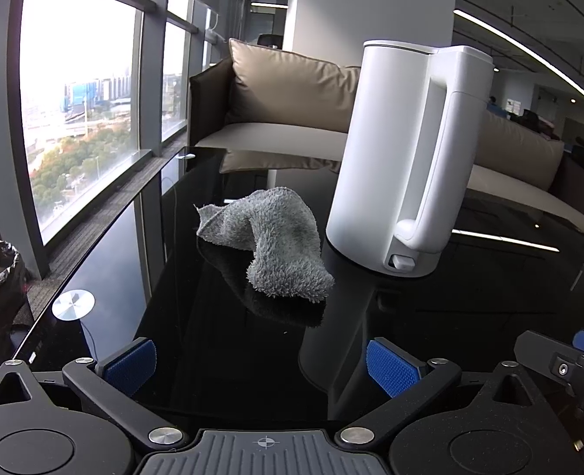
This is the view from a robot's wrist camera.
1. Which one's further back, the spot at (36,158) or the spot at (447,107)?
the spot at (36,158)
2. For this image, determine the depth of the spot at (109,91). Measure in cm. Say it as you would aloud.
one hundred seventy-three centimetres
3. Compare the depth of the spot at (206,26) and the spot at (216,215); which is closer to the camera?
the spot at (216,215)
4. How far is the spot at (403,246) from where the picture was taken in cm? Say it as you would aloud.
thirty-two centimetres
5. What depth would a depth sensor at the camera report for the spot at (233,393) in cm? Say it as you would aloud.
twenty centimetres
